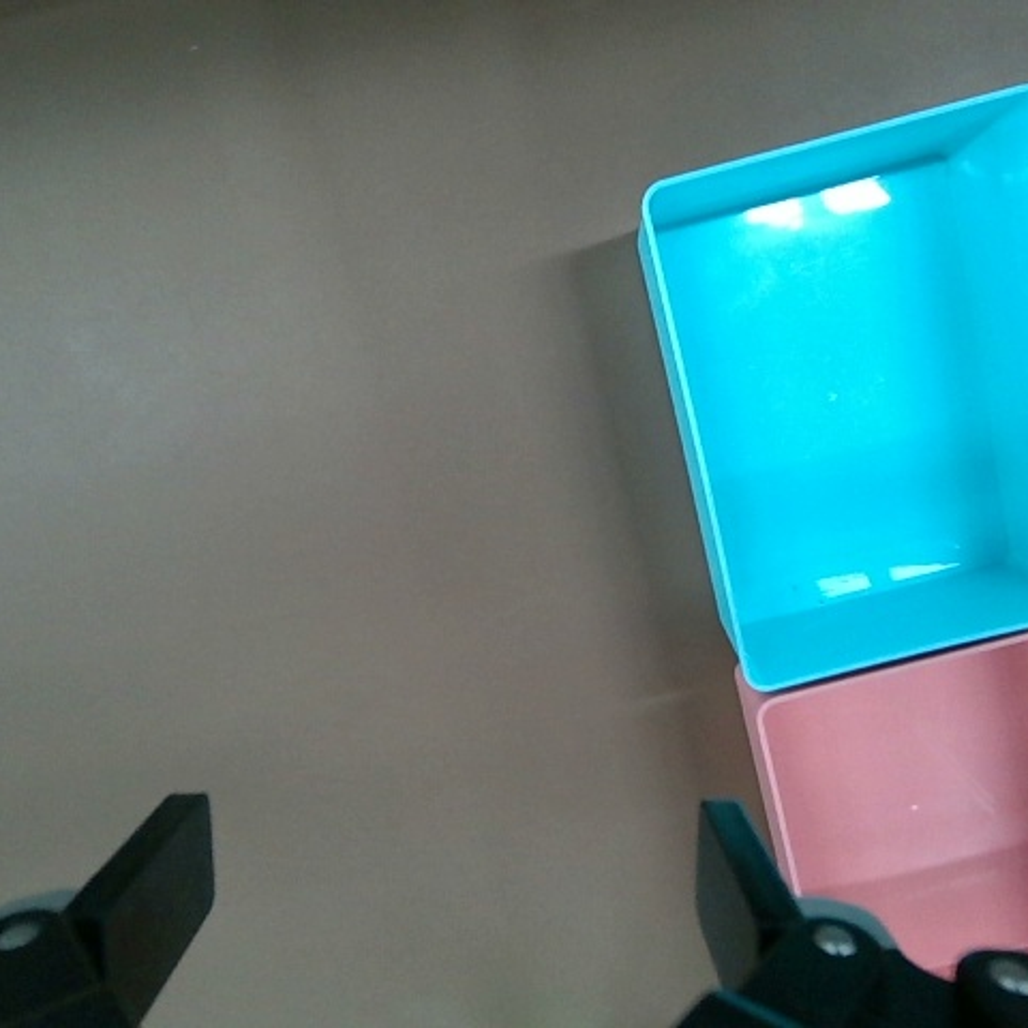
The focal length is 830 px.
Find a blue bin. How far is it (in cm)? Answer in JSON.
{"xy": [866, 305], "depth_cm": 58.3}
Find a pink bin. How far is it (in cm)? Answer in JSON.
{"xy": [956, 793], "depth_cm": 64.3}
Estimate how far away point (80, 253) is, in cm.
58.0
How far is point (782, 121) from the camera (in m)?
0.565
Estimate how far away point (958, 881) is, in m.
0.655
